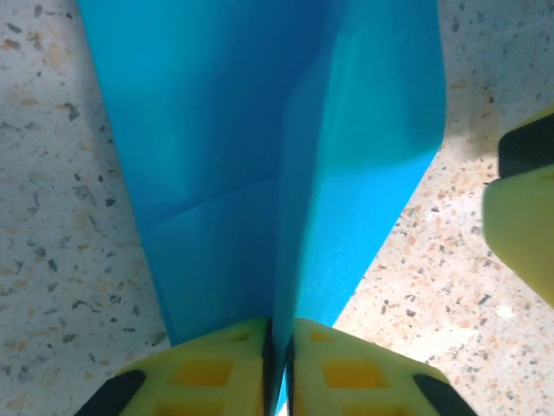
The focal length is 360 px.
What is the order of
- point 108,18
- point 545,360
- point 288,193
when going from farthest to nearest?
point 545,360, point 288,193, point 108,18

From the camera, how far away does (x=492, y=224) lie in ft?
0.249

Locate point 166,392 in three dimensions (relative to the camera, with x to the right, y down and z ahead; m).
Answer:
(-0.018, 0.031, 0.058)

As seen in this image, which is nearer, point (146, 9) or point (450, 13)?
point (146, 9)

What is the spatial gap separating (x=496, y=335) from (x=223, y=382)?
120mm

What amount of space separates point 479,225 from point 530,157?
0.104 ft

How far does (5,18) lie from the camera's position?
2.75 inches

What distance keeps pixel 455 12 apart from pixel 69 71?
108 mm

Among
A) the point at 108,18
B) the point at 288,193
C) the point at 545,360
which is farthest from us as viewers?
the point at 545,360

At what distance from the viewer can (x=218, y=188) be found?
0.089 meters

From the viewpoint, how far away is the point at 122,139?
80 mm

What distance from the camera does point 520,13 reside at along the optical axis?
114 millimetres

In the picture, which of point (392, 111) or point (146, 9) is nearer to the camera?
point (146, 9)

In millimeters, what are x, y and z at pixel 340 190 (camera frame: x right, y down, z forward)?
(18, -5, 101)

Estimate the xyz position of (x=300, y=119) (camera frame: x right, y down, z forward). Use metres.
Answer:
(0.006, -0.023, 0.094)

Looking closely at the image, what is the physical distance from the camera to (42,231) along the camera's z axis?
0.079m

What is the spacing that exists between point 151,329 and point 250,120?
0.060 metres

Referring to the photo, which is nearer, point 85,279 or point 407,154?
point 85,279

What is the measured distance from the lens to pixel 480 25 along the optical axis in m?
0.110

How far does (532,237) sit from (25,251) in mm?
105

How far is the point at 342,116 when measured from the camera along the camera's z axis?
97 millimetres

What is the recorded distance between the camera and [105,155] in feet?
0.265

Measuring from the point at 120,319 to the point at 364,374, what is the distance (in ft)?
0.197
